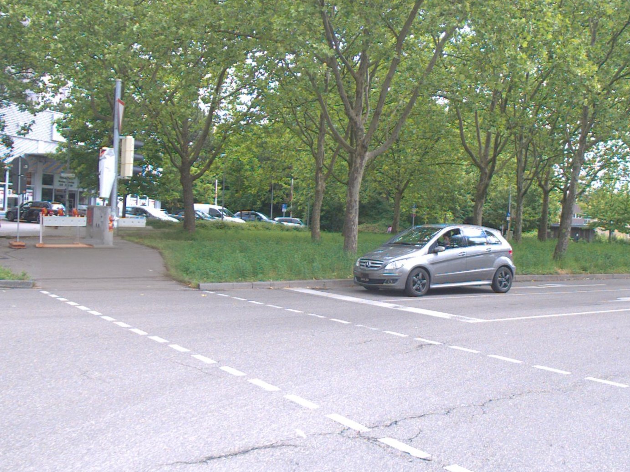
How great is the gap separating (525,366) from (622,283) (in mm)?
15084

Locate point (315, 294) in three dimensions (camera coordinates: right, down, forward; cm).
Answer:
(2, 119, 1581)

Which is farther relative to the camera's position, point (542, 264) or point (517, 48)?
point (542, 264)

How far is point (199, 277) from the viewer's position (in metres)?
16.8

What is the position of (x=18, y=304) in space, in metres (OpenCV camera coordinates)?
(-4.99, 1.10, 12.59)

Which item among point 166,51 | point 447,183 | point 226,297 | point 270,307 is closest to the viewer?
point 270,307

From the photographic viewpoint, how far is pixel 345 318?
12058mm

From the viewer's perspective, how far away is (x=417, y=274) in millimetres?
16357

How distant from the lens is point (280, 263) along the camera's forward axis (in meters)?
18.8

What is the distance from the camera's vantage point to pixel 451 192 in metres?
57.7

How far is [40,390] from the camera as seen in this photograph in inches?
252

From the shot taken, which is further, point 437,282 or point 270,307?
point 437,282

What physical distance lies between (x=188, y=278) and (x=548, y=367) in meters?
10.4

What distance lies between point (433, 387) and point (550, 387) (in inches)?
47.9

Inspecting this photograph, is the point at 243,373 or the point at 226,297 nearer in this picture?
the point at 243,373

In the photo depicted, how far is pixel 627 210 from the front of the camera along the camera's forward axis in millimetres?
66877

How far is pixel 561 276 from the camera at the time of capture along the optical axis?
23.2 meters

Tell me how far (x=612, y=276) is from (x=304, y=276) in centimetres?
1223

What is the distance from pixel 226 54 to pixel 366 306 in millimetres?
9962

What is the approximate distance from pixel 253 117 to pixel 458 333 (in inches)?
1069

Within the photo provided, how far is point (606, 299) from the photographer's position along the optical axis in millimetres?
16520

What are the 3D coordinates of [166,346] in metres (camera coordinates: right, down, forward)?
(-1.79, 1.27, 8.93)

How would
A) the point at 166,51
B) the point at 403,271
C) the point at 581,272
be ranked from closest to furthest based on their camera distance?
the point at 403,271, the point at 166,51, the point at 581,272
